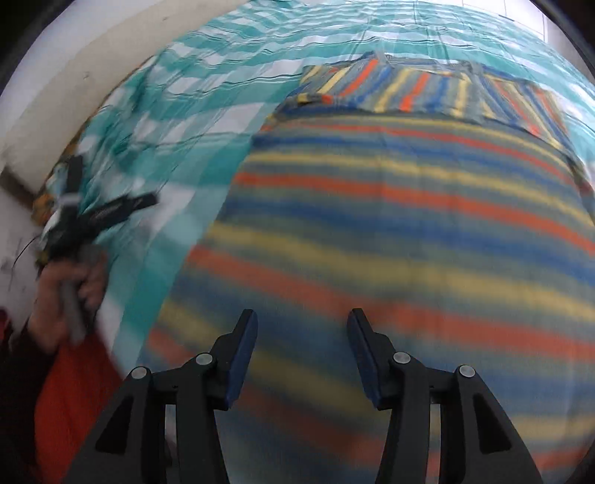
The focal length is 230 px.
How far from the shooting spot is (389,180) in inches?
5.94

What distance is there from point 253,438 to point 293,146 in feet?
0.78

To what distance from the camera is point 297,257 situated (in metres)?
0.15

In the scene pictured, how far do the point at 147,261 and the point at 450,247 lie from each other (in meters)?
0.27

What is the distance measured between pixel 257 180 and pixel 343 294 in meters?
0.13

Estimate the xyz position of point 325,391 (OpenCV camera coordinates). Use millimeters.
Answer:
(14, 74, 109)

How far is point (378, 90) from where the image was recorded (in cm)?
21.1

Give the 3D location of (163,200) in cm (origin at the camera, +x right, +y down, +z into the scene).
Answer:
(-18.0, -7.2, 25.5)

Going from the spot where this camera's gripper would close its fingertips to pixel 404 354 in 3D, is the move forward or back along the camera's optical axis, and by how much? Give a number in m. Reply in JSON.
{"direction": "back", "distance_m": 0.058}

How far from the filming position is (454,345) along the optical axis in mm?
95

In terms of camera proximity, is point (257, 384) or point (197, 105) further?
point (197, 105)

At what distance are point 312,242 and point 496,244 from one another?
0.405 ft

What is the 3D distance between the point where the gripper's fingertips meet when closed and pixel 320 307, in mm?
12

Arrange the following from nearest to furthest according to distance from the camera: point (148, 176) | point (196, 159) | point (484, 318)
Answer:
point (484, 318), point (196, 159), point (148, 176)

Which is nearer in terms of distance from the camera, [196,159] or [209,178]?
[209,178]

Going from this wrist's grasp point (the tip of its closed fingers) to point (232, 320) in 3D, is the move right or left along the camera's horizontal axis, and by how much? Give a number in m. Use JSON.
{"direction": "left", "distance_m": 0.048}

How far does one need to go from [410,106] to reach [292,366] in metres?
0.26

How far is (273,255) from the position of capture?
0.16 m

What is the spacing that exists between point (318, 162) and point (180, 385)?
0.590 feet

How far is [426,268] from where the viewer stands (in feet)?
0.39

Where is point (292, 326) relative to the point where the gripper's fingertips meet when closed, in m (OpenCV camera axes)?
(-0.006, 0.005, 0.003)

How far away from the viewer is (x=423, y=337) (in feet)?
0.34

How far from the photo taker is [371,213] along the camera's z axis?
145 mm

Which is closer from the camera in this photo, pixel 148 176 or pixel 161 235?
pixel 161 235

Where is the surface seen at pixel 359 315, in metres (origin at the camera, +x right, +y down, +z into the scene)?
(0.027, 0.027, 0.100)

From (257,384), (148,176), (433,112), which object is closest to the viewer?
(257,384)

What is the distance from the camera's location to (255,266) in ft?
0.52
